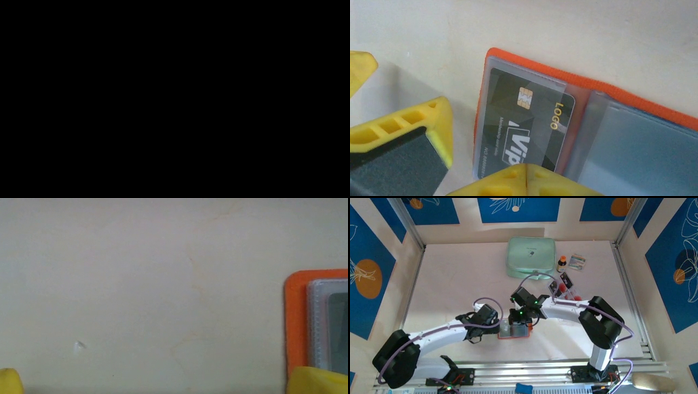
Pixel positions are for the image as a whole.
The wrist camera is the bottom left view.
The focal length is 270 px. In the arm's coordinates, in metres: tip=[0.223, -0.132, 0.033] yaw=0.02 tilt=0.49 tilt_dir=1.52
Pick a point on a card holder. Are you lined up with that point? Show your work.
Card holder: pixel (295, 323)
Spot straight below the gripper: (152, 366)
Gap right in the image ≈ 0.060 m
Gap up in the image ≈ 0.017 m
Image right, in the arm's axes = (cos(yaw), sin(yaw)) = (cos(0.02), sin(0.02)) = (1.000, 0.020)
Image up, in the arm's axes = (-sin(yaw), cos(yaw)) = (-0.020, 1.000)
Move = gap right × image right + gap up × image up = 0.060 × (1.000, 0.020) + 0.017 × (-0.020, 1.000) = (0.060, 0.018) m
Target = tip + move = (0.223, -0.132) + (0.060, 0.018) = (0.283, -0.114) m
Distance to move = √(0.060² + 0.018²) = 0.063 m
Lined up (within 0.02 m)? 0.063 ≥ 0.02, so no
